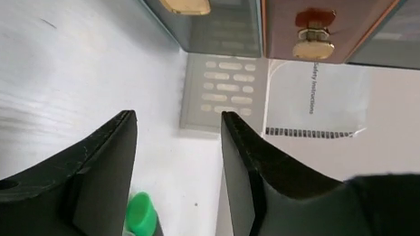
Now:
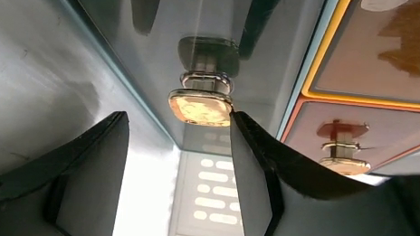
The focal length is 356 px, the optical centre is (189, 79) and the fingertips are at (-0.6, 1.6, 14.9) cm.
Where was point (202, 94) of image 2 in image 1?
out of view
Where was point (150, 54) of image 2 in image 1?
out of view
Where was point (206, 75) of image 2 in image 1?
out of view
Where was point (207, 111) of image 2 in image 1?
[188, 0]
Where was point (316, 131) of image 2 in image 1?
[291, 21]
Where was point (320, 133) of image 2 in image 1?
[296, 23]
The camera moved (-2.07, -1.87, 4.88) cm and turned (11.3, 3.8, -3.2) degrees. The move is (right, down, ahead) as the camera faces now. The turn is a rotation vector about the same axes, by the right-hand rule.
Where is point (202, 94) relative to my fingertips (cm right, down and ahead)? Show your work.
Same point in image 1: out of view, so can't triangulate
Depth by eye ≈ 14.2 cm
Right of the camera = (x - centre x) × depth / focal length = (202 - 189) × 14.2 / 356 = 0.5 cm
Down from the camera = (y - centre y) × depth / focal length = (94 - 79) × 14.2 / 356 = 0.6 cm
From the fingertips = (right, down, depth) - fingertips = (0.5, 0.6, 14.2) - (-0.6, 1.6, 14.9) = (1.1, -1.0, -0.7) cm
If I closed now, would that point be between the fingertips? maybe
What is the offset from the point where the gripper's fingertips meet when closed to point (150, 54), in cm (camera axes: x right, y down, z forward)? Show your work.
Same point in image 1: out of view, so can't triangulate
Depth by eye ≈ 13.7 cm
Right of the camera = (x - centre x) × depth / focal length = (150 - 189) × 13.7 / 356 = -1.5 cm
Down from the camera = (y - centre y) × depth / focal length = (54 - 79) × 13.7 / 356 = -1.0 cm
From the fingertips = (right, down, depth) - fingertips = (-1.5, -1.0, 13.7) - (-0.6, 1.6, 14.9) = (-0.9, -2.6, -1.2) cm
If I closed now, would that point be between the fingertips? no
